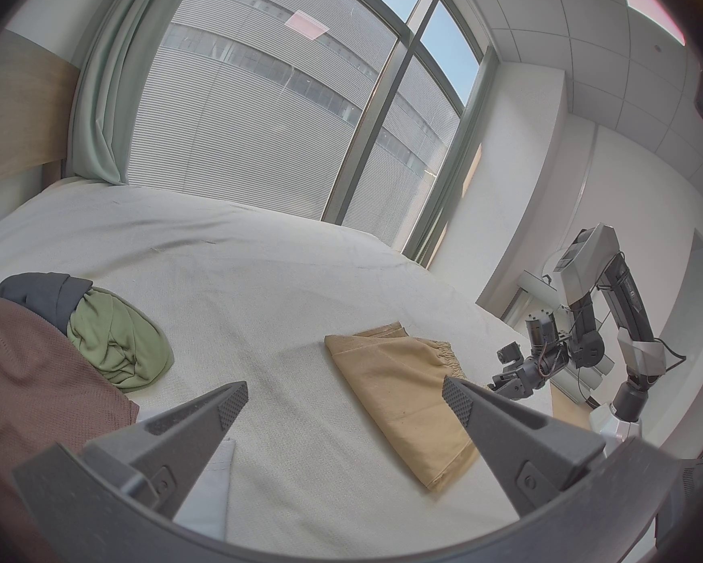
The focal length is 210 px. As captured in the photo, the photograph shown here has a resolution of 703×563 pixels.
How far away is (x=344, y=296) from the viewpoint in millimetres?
509

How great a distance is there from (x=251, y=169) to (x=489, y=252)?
6.643ft

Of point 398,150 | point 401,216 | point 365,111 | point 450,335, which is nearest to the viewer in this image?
point 450,335

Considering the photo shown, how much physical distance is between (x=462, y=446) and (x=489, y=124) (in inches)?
103.55

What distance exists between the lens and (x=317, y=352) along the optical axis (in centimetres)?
30.3

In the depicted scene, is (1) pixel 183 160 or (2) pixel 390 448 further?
(1) pixel 183 160

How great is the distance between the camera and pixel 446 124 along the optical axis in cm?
163.0

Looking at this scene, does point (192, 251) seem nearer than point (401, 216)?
Yes

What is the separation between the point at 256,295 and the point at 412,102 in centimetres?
184.8

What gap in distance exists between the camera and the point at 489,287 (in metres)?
1.89

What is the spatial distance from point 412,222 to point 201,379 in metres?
2.18

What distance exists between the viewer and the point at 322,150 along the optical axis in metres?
1.22

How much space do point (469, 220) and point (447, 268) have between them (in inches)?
20.74

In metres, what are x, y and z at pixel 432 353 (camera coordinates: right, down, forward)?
(0.146, 0.128, 0.350)

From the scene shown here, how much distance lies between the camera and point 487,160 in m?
1.69

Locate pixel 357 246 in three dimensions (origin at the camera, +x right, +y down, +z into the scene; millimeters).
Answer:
(32, -176, 1053)

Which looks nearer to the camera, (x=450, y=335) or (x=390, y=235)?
(x=450, y=335)

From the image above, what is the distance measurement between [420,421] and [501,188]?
2.20 m

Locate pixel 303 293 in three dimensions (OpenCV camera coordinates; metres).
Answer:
(-0.102, 0.026, 0.436)

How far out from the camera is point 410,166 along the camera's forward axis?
1658 millimetres

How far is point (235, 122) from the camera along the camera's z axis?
2.655 ft

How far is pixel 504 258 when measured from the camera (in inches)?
68.52

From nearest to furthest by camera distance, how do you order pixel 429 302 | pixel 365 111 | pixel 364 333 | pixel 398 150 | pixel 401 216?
pixel 364 333
pixel 429 302
pixel 365 111
pixel 398 150
pixel 401 216
